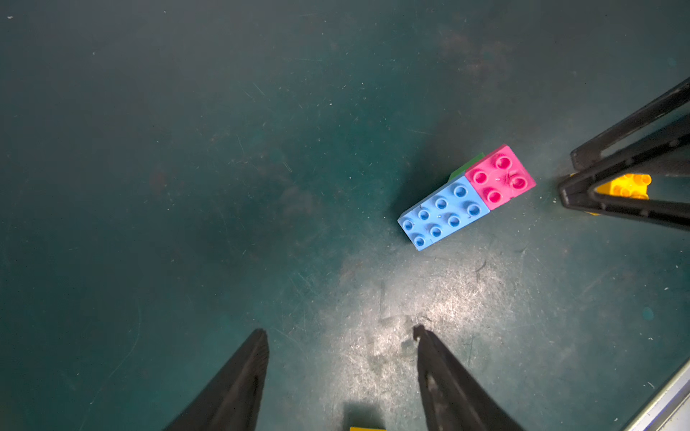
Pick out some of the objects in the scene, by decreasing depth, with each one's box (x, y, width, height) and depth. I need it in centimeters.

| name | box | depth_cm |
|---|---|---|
| blue toy brick | [398, 175, 91, 75] | 17.2 |
| pink toy brick | [466, 145, 70, 65] | 16.0 |

